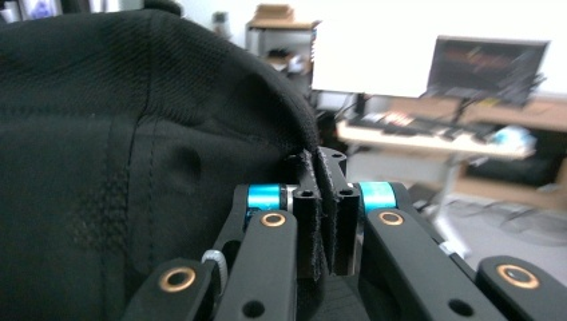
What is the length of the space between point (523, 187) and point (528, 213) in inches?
7.72

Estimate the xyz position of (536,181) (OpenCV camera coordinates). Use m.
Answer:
(1.931, 0.160, 2.194)

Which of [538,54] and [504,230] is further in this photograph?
[504,230]

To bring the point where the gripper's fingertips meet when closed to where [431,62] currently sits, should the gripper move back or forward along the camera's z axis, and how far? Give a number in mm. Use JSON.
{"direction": "forward", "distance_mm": 1233}

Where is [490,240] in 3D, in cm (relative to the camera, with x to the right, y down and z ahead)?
(132.0, 51.0, 183.8)

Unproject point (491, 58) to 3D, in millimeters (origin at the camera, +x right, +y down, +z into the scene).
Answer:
(991, -485, 1371)

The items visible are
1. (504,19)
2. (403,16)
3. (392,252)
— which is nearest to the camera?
(392,252)

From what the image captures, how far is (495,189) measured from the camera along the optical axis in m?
2.255

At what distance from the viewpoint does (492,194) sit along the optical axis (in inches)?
89.43

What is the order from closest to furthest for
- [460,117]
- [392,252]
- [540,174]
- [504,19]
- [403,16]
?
[392,252] → [403,16] → [460,117] → [504,19] → [540,174]

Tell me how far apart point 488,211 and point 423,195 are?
1.823 ft

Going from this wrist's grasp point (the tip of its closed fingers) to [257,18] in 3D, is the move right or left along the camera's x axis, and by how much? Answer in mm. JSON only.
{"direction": "left", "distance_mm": 219}

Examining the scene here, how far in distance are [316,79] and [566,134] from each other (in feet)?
6.342

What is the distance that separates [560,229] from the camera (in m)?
2.023

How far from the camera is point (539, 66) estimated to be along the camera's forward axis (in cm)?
133.1

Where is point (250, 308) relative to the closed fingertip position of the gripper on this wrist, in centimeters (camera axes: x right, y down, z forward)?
(-1.4, 1.8, -6.4)

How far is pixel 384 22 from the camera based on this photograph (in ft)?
4.357

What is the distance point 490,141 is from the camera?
143.5 centimetres

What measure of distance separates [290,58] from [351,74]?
1.344 m

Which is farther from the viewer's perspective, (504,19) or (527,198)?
(527,198)

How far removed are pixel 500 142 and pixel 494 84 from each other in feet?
0.933

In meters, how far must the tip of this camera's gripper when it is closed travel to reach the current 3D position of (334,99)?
2.061

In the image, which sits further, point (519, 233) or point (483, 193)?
point (483, 193)

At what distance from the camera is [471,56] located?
1.391 meters

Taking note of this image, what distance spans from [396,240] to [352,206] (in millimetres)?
23

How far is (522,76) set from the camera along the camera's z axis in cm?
136.2

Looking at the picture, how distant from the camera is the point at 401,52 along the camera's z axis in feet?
4.433
